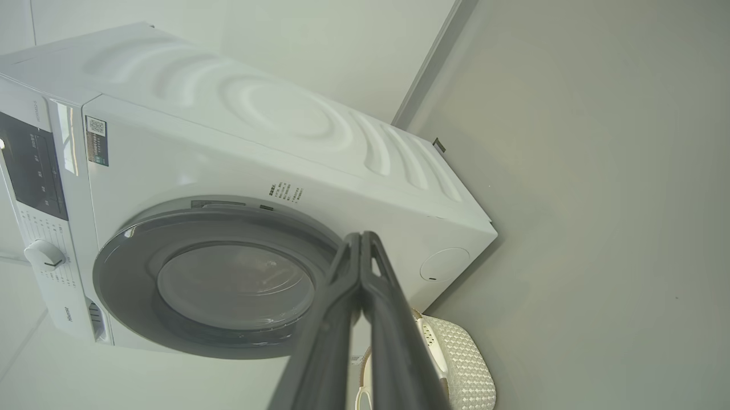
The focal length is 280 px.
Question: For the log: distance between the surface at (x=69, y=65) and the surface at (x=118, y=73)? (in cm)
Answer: 5.4

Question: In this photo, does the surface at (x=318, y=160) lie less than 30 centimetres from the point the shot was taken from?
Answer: no

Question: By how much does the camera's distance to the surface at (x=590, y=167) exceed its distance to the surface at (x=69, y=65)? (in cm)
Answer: 10.7

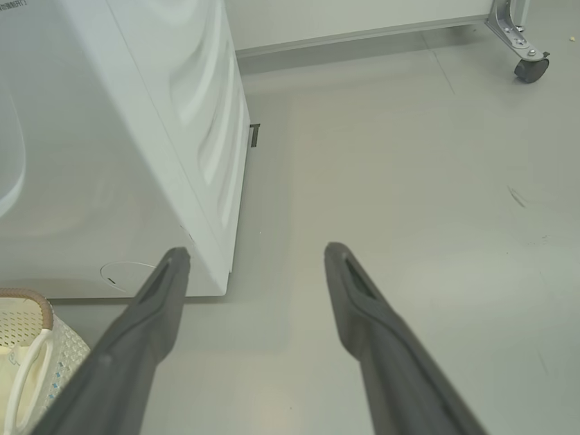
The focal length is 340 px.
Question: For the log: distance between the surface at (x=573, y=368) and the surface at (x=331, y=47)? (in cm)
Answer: 84.7

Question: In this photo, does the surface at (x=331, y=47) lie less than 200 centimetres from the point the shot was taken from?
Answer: yes

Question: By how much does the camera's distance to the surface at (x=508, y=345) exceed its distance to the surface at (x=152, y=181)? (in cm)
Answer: 15.2

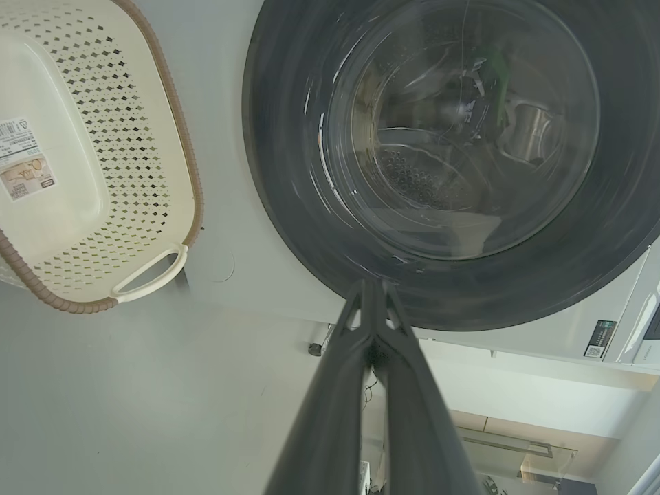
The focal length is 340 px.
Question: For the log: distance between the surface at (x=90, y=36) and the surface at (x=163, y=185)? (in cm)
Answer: 16.9

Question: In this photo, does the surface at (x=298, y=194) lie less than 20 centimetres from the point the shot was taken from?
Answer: no

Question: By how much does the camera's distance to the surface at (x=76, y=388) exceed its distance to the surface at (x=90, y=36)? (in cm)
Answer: 14.5

